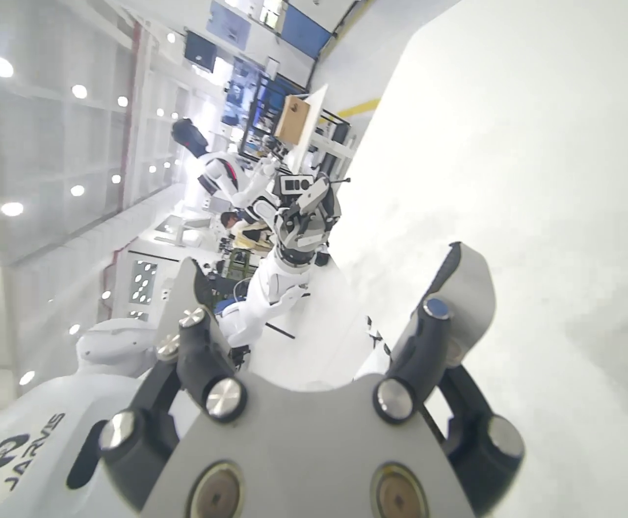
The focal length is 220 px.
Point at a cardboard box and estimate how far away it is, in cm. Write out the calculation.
Pixel: (295, 112)
Opposite edges: (280, 116), (304, 124)
Size in the image = √((304 − 280)² + (124 − 116)²) = 25 px
Real size ≈ 18.1 cm
Distance from the camera = focal length × real size / size in the image = 220 × 18.1 / 25 = 159.3 cm
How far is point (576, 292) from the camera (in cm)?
19.0
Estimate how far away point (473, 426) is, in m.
0.072
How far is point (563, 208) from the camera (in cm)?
21.1
